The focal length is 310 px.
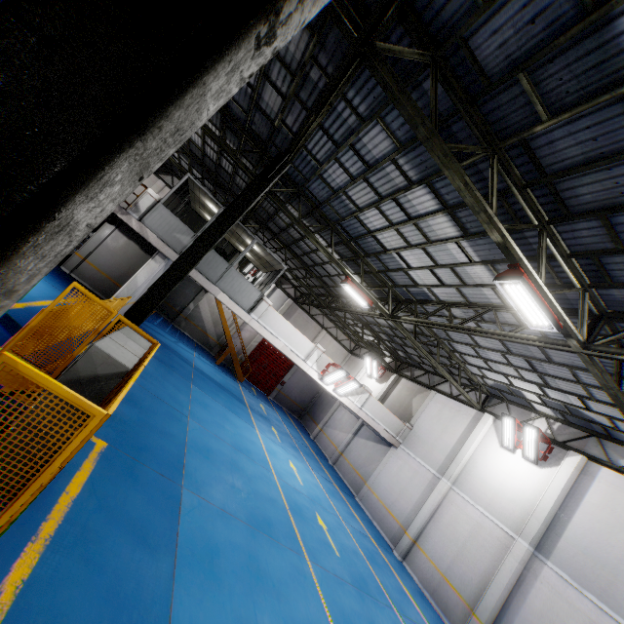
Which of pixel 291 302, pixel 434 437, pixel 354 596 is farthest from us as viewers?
pixel 291 302

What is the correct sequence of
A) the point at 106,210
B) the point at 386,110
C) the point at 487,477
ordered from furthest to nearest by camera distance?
the point at 487,477 > the point at 386,110 > the point at 106,210

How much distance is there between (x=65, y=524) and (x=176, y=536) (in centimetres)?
199

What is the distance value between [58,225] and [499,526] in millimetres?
16613

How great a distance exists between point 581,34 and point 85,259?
19361 millimetres

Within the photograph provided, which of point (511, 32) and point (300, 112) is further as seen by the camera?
point (300, 112)

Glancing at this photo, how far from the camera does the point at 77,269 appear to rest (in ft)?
52.4

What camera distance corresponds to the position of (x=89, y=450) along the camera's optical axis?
5.98m

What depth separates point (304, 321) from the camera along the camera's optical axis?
94.9ft

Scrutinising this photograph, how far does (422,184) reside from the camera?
7715 millimetres

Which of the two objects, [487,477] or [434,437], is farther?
[434,437]

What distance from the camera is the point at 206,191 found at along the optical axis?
14.1 metres

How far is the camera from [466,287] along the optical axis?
10.0m

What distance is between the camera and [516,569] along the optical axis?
11.0 metres

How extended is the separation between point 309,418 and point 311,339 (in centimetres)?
716

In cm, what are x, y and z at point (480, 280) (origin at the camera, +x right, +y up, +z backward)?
(506, 95, -938)

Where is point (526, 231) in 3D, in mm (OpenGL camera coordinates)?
(4718, 1773, -6879)

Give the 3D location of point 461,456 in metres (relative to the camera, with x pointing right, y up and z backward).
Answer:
(7.29, -7.05, -15.20)

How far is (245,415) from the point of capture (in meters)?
16.7

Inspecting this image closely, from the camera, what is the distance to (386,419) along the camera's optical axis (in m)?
18.3

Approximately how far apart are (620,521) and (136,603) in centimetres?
1405

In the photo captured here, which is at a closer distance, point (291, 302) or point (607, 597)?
point (607, 597)

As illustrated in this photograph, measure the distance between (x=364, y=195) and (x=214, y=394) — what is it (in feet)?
39.5
